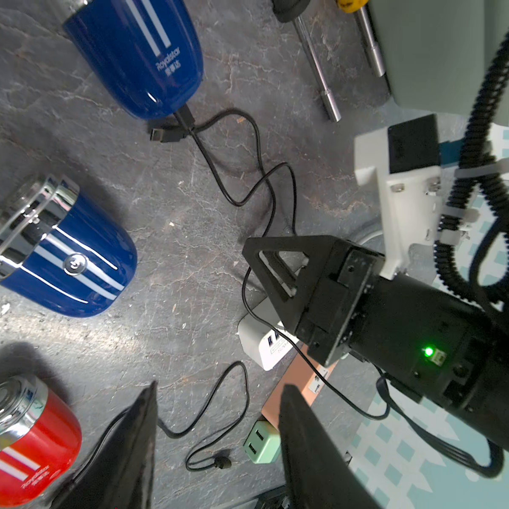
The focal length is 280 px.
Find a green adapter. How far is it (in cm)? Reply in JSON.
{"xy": [261, 446], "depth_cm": 34.9}
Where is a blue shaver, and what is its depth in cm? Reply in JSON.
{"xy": [137, 43], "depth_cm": 12.5}
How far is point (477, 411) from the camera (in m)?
0.131
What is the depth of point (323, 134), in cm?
27.2
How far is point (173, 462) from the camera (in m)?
0.287
